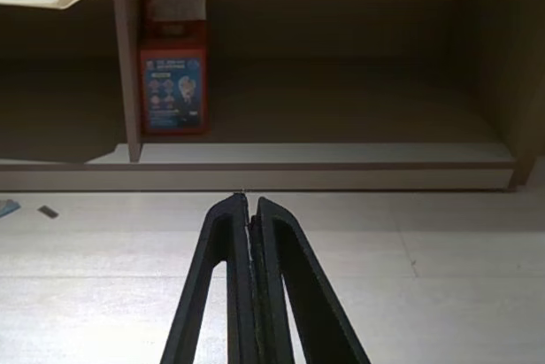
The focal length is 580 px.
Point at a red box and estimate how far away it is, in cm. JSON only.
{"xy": [172, 56], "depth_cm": 114.2}
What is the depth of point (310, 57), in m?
1.523
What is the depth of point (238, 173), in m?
1.187
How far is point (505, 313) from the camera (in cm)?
97.5
